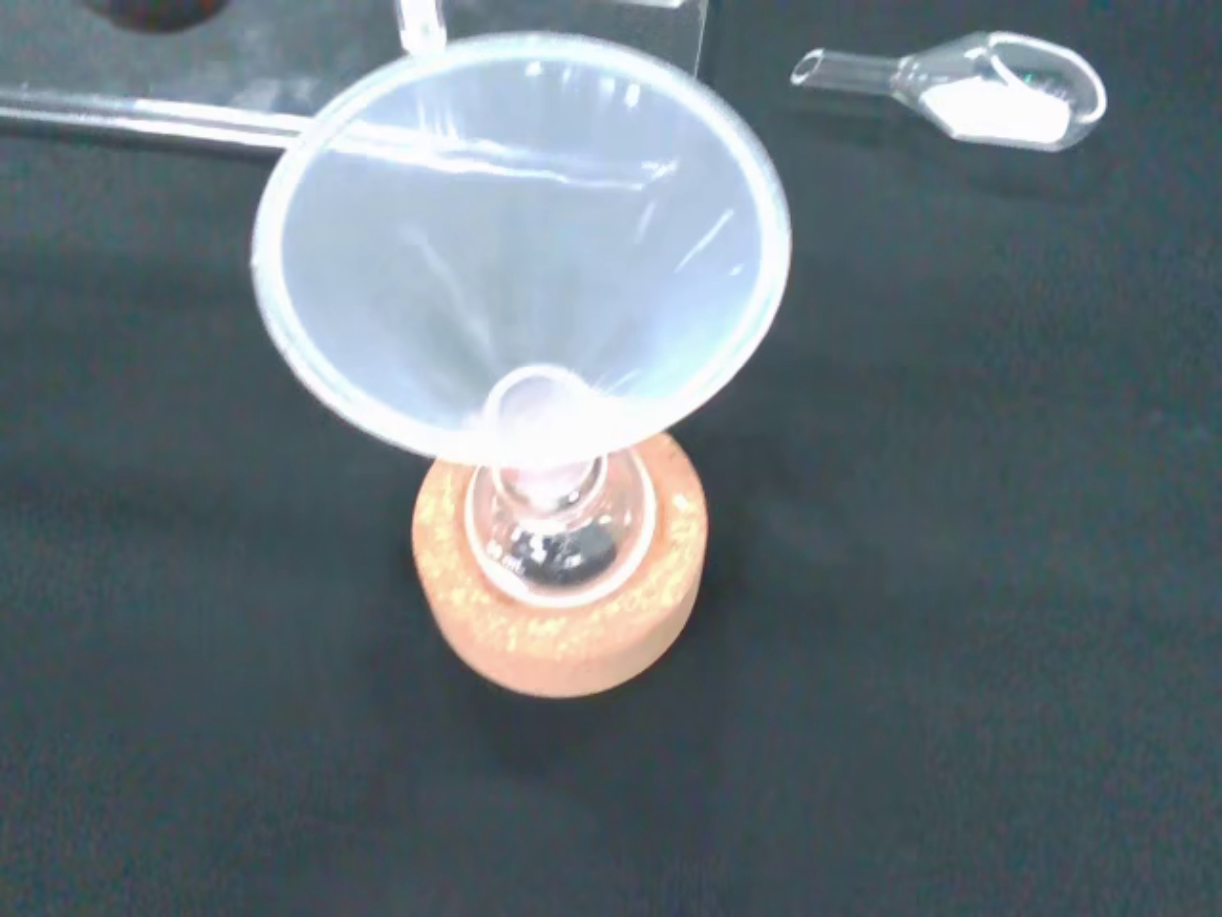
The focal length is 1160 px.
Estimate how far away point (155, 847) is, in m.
0.301
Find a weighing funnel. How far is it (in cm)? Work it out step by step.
Pixel: (972, 92)
Edge pixels: (798, 66), (1107, 101)
Apparent size = √((1107 − 798)² + (101 − 66)²) = 311 px
Actual size ≈ 10.8 cm
Distance = focal length × actual size ÷ apparent size = 1160 × 10.8 ÷ 311 = 40.3 cm
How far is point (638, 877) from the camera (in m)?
0.296
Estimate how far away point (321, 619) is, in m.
0.331
